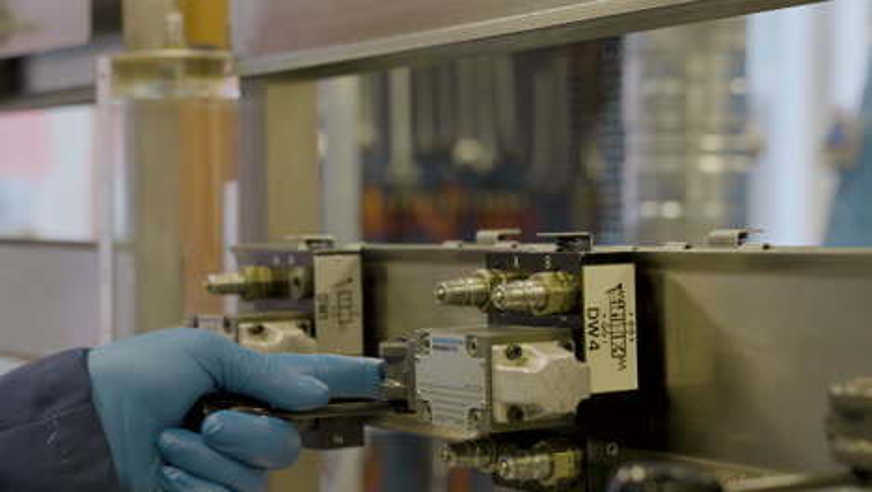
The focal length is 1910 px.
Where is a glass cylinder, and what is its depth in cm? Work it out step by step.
Location: (164, 187)
Opposite edges: (149, 328), (176, 49)
Apparent span = sqrt((176 - 149)**2 + (328 - 49)**2) = 280 px
True span ~ 22.8 cm
Depth = focal length * true span / apparent span = 1910 * 22.8 / 280 = 155.5 cm
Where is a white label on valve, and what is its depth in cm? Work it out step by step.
Location: (610, 327)
Opposite edges: (608, 265), (613, 390)
Apparent span = sqrt((613 - 608)**2 + (390 - 265)**2) = 125 px
True span ~ 7.2 cm
Depth = focal length * true span / apparent span = 1910 * 7.2 / 125 = 110.0 cm
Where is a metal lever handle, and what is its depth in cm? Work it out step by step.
Location: (286, 414)
Opposite edges: (190, 410), (403, 410)
Apparent span = 403 - 190 = 213 px
True span ~ 13.8 cm
Depth = focal length * true span / apparent span = 1910 * 13.8 / 213 = 123.7 cm
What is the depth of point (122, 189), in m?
1.590
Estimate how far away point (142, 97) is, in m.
1.539
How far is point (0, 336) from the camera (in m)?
1.987
